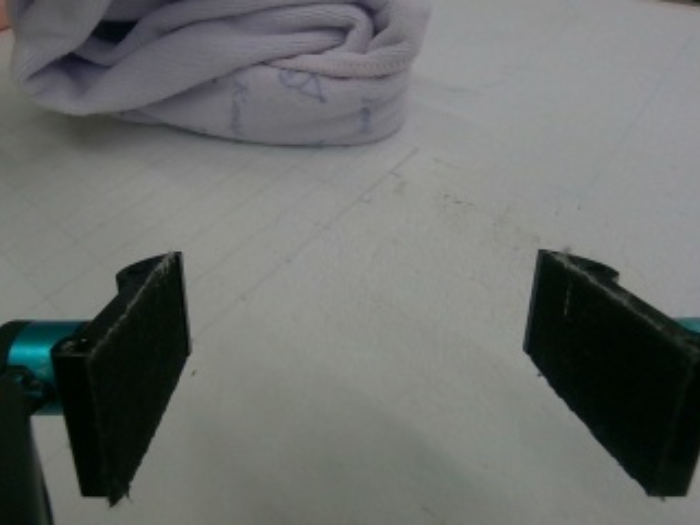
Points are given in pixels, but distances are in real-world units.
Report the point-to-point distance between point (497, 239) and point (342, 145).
9.2 centimeters

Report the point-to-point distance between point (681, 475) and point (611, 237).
14.2 centimeters

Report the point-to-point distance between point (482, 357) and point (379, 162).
11.1 centimeters

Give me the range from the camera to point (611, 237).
19.5 centimeters

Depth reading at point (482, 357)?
15.7 centimeters

